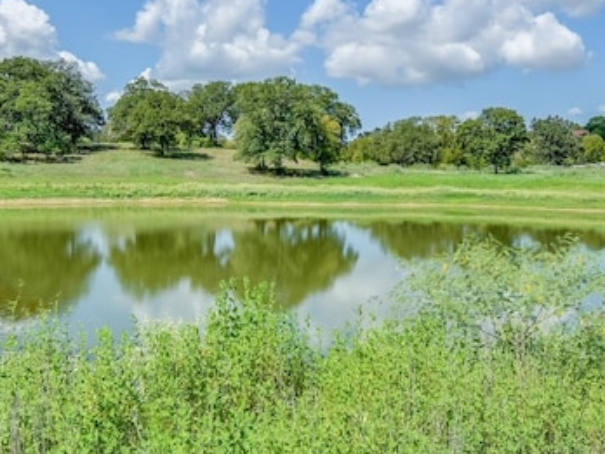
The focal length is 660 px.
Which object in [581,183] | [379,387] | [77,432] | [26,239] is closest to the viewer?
[77,432]

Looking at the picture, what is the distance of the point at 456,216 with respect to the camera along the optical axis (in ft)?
173

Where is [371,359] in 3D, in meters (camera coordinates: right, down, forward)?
(1.05, 1.98, 10.09)

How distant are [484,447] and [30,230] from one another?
3612cm

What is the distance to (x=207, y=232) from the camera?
41.0 metres

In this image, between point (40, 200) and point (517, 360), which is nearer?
point (517, 360)

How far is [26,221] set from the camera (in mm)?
43340

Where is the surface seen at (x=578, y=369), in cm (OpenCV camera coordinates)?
(428, 220, 1024)

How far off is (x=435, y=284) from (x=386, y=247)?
22381 mm

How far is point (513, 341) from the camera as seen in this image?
37.6 feet

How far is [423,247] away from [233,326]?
25.5 metres

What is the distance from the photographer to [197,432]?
7.73 meters

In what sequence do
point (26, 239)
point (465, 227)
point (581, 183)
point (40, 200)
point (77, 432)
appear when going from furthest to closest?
point (581, 183)
point (40, 200)
point (465, 227)
point (26, 239)
point (77, 432)

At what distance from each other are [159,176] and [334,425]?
231ft

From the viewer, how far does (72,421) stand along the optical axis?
25.3 ft

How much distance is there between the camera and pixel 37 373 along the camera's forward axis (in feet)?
29.2

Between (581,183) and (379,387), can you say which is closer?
(379,387)

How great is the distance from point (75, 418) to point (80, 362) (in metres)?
1.37

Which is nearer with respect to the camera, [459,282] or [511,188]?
[459,282]

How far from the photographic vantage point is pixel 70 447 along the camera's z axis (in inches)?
260

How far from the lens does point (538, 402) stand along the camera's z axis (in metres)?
8.16

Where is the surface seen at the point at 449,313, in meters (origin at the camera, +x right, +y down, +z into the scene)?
(2.67, 1.56, 11.99)

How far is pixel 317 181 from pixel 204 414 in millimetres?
64501
